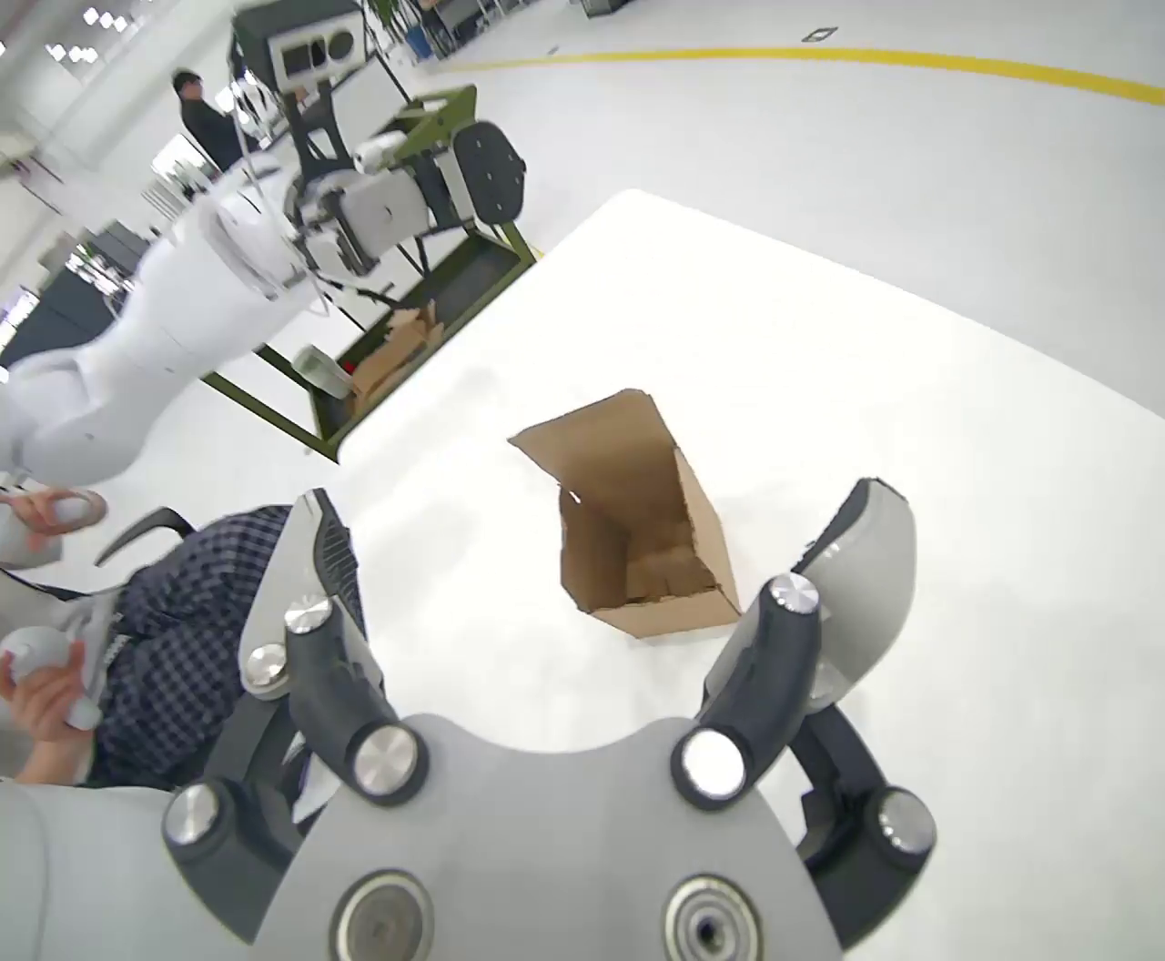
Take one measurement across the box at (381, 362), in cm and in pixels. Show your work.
Actual size ≈ 27.2 cm
Edge pixels: (353, 391), (434, 310)
Size in the image = √((434 − 353)² + (391 − 310)²) = 115 px
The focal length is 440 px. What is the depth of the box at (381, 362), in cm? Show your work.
Depth = focal length × actual size ÷ size in the image = 440 × 27.2 ÷ 115 = 104.1 cm
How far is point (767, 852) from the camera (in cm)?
5.0
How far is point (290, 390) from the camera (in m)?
2.267
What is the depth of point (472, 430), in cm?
53.3
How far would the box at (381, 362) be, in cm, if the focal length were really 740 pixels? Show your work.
Depth = focal length × actual size ÷ size in the image = 740 × 27.2 ÷ 115 = 175.0 cm
